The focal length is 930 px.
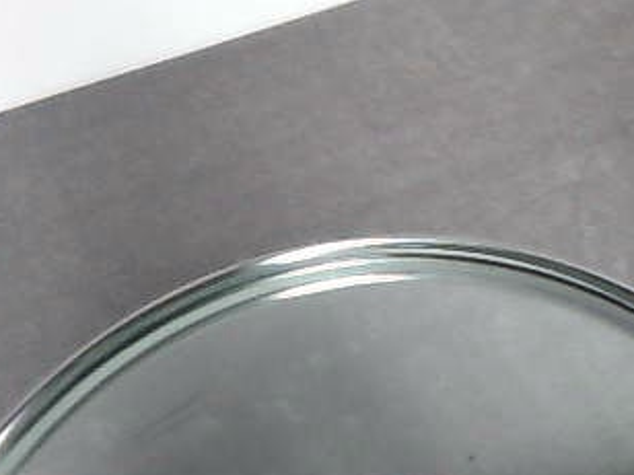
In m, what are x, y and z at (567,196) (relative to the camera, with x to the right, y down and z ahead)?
(0.129, -0.022, 0.477)

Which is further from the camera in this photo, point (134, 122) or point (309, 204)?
point (134, 122)

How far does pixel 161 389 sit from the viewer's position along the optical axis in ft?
0.539

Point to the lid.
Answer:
(404, 434)

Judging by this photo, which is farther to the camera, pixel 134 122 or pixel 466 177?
pixel 134 122

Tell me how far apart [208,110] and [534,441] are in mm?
263

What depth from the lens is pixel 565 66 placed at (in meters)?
0.532

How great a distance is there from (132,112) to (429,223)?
17.5cm

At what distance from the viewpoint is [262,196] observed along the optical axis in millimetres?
489

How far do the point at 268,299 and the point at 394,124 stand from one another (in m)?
0.357

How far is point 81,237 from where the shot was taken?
1.571 feet

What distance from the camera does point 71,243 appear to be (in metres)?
0.477

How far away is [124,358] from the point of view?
0.162 m

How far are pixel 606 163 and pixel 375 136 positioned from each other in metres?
0.124

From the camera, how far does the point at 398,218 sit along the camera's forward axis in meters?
0.475

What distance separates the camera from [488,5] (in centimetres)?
56.5

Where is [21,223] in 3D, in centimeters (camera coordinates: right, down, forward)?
(-14.5, -0.6, 48.6)

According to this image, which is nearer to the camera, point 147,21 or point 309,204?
point 309,204
